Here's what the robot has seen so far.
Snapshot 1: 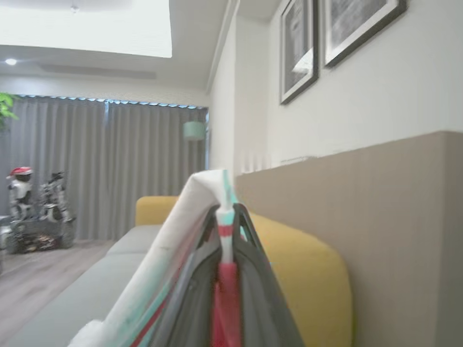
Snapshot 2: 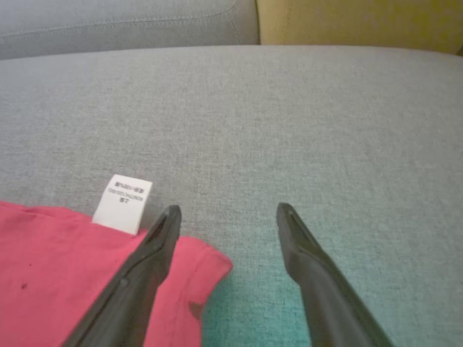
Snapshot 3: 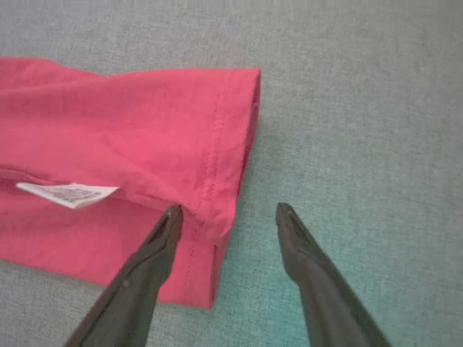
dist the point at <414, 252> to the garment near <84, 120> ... 20 cm.
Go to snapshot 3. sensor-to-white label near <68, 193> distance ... 11 cm.
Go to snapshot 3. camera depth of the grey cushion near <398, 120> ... 15 cm.
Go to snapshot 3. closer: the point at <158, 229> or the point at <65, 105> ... The point at <158, 229>.
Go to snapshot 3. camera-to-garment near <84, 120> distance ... 14 cm.
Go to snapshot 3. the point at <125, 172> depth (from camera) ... 12 cm.
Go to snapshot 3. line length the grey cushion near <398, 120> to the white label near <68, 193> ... 19 cm.
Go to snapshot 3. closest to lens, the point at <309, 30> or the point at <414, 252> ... The point at <414, 252>.
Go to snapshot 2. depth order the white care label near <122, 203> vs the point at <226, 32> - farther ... The point at <226, 32>.
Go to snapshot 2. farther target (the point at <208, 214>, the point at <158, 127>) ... The point at <158, 127>.
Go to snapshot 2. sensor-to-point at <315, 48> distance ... 28 cm.
